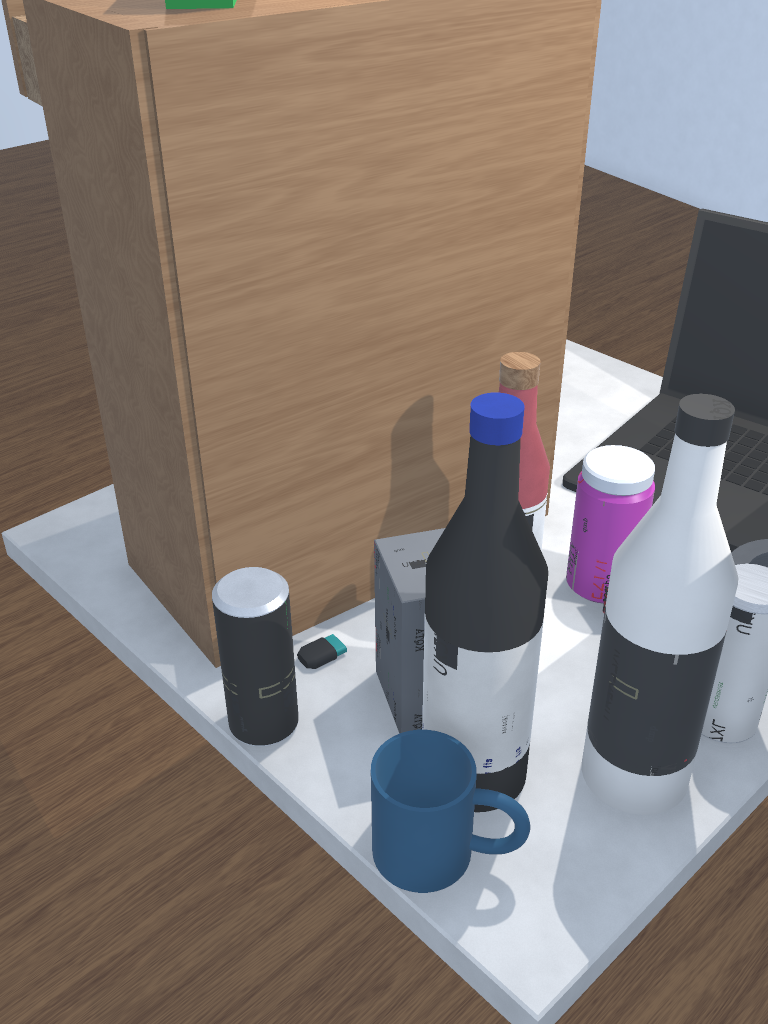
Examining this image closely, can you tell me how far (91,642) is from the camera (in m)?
2.076

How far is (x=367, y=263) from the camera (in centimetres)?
72.9

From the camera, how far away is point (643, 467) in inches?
33.00

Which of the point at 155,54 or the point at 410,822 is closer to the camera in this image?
the point at 155,54

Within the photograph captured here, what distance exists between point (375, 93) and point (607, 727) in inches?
17.50

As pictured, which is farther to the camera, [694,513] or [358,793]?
[358,793]

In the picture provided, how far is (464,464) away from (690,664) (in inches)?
12.49

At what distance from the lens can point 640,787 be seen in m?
0.697

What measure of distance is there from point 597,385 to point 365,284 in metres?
0.561

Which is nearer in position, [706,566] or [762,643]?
[706,566]

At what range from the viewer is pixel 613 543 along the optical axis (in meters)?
0.853

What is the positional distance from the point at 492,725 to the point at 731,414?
0.249 m

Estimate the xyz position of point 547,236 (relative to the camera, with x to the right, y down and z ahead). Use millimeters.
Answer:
(131, -221, 823)

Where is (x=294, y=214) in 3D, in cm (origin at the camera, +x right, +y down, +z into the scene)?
(-5.9, -19.5, 67.5)

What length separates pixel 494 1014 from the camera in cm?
143.8

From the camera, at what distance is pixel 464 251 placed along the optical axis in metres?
0.778

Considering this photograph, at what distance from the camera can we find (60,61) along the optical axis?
66.0 centimetres

